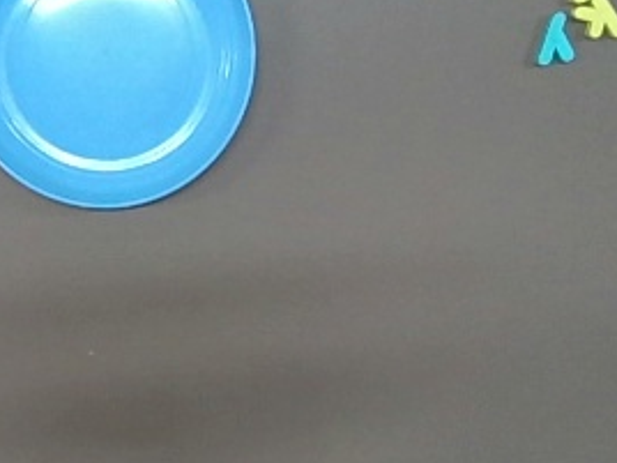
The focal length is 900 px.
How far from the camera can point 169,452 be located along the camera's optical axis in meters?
0.652

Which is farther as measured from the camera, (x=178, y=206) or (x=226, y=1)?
(x=178, y=206)

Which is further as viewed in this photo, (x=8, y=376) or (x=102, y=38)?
(x=8, y=376)

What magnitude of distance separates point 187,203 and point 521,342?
0.261 m

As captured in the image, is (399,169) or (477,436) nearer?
(399,169)

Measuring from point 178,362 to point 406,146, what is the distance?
0.220 metres

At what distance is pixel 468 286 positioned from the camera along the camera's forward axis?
0.660 m

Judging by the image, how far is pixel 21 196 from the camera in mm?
599

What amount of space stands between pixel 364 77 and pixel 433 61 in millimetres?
47

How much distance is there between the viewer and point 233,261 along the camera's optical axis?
0.630 meters

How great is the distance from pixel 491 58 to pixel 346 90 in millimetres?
98

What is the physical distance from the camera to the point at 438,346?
0.666 m

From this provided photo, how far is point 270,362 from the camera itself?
2.130 feet

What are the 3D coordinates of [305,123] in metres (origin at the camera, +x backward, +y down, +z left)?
(-0.620, -0.073, 0.004)

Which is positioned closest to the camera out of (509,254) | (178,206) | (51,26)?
(51,26)

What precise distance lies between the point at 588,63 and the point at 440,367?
0.756 ft

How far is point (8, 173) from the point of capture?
59.4 centimetres

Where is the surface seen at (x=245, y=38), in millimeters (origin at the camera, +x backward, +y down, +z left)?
(-581, -124, 42)

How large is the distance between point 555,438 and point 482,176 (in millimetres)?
208

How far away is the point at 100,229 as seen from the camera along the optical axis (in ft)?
2.006

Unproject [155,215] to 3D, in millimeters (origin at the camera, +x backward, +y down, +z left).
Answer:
(-616, -11, 107)

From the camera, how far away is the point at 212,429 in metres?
0.653

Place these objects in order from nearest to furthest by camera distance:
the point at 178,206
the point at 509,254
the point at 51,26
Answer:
the point at 51,26 < the point at 178,206 < the point at 509,254
